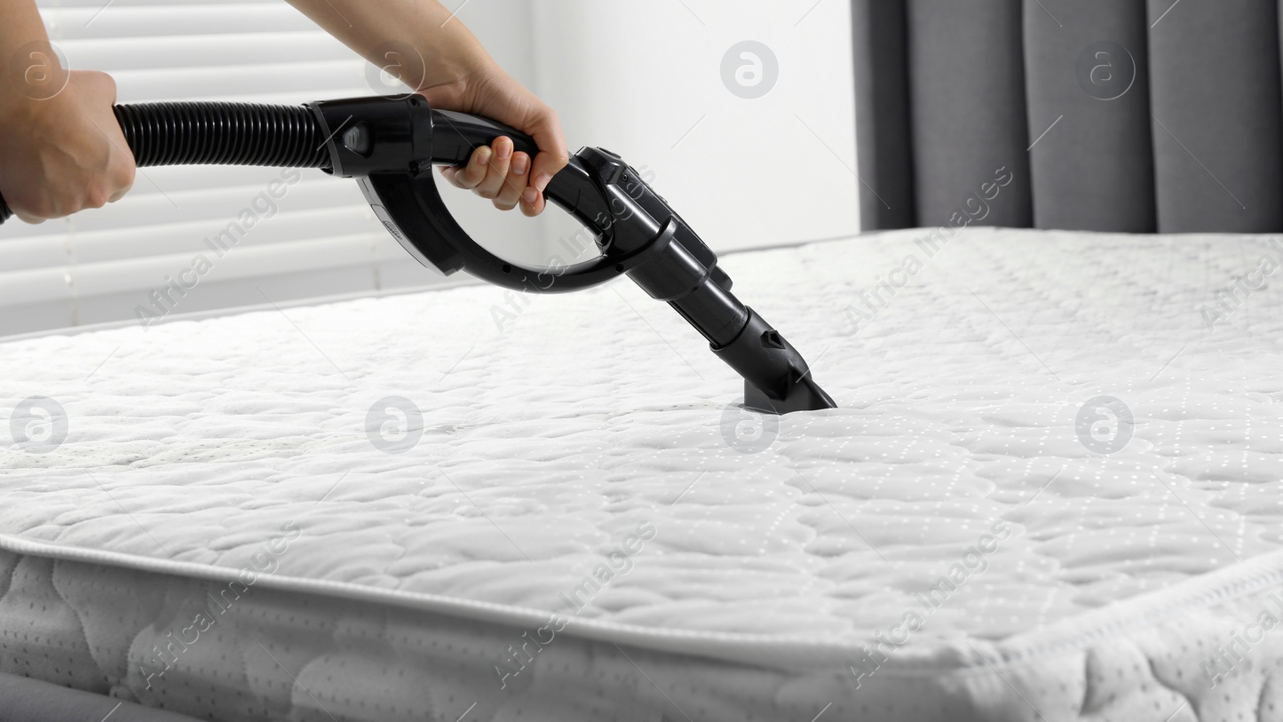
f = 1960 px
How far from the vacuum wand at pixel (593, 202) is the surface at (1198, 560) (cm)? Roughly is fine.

48 centimeters

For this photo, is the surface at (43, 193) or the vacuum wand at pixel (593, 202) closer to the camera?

The surface at (43, 193)

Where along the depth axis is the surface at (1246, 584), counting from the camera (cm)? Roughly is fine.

93 centimeters

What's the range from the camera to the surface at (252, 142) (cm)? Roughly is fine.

114 centimeters

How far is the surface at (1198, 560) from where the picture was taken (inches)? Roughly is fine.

37 inches

